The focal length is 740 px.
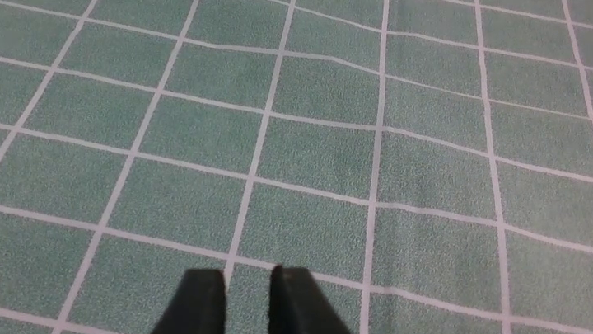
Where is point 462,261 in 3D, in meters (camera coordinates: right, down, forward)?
(0.061, 0.035, 0.286)

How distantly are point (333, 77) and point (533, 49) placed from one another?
4.55 inches

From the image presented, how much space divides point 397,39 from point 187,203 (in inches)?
6.25

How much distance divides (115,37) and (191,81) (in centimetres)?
4.6

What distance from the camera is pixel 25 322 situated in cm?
23.1

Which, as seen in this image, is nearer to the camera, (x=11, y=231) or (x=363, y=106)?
(x=11, y=231)

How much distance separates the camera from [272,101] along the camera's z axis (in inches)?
13.00

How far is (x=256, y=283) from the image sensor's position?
0.850 ft

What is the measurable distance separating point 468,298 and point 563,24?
209mm

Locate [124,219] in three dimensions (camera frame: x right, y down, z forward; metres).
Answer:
(-0.062, 0.019, 0.267)

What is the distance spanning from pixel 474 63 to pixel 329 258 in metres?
0.155

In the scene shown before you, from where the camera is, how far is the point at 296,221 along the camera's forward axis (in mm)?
283

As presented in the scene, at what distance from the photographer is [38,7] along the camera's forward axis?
13.68 inches

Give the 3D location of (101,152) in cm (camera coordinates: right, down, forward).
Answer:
(-7.7, -0.5, 28.8)

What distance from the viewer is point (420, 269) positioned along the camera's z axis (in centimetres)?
27.9

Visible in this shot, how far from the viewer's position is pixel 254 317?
0.818 ft

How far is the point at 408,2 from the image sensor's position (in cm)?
40.9

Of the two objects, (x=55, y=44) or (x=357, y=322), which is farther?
(x=55, y=44)

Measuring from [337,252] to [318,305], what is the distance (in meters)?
0.178

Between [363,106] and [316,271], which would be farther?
[363,106]

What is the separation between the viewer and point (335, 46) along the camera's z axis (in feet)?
1.210
